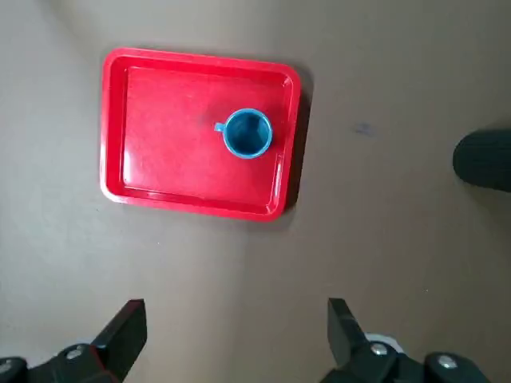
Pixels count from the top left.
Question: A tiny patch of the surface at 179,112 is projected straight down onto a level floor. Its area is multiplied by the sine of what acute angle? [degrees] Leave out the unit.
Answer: 89

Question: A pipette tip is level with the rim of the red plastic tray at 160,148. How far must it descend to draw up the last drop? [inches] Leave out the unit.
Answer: 1.2

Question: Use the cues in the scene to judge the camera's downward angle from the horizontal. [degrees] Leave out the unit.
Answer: 80

